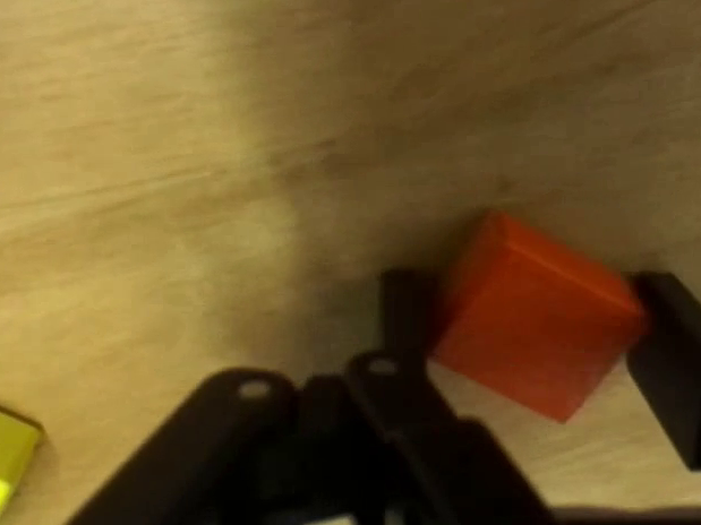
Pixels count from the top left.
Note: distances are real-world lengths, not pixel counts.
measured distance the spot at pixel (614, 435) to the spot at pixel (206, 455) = 108 millimetres
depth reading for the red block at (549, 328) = 142 millimetres
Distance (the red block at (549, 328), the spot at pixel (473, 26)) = 53 millimetres
